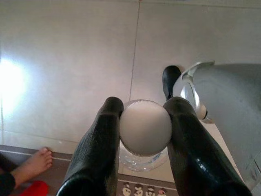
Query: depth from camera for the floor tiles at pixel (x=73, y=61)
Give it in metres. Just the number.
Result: 0.665
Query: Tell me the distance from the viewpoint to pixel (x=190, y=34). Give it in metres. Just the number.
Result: 0.598
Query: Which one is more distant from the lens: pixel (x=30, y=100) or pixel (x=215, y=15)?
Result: pixel (x=30, y=100)
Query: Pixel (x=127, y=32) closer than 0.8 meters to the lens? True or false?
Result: true
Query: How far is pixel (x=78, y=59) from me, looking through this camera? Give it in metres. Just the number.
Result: 0.660
